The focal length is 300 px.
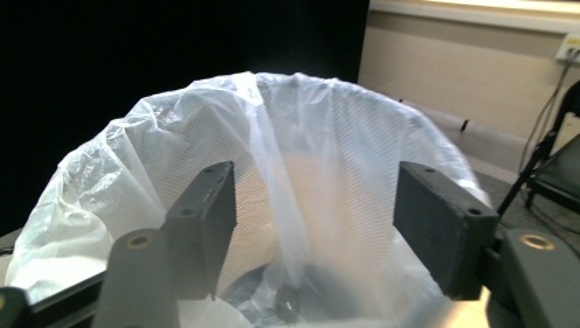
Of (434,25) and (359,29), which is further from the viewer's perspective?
(434,25)

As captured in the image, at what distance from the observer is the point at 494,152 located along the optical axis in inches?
63.33

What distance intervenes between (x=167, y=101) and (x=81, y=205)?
10.2 centimetres

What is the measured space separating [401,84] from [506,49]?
0.497m

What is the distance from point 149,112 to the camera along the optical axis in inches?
9.14

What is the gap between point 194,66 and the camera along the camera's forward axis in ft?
2.510

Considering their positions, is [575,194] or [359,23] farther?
[359,23]

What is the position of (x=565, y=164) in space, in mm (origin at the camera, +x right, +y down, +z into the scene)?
(837, 3, 895)

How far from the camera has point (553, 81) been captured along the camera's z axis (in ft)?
3.819

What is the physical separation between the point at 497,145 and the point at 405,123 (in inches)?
71.61

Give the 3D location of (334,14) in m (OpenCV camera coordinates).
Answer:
(0.147, -0.490, 0.971)

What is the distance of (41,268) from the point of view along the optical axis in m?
0.128

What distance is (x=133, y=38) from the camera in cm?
65.5

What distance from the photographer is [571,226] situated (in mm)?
1157

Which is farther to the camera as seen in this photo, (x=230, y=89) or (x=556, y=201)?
(x=556, y=201)

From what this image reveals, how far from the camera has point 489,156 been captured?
1.588 m

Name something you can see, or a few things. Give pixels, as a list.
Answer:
- pale bag [322,157]

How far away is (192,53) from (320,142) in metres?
0.615
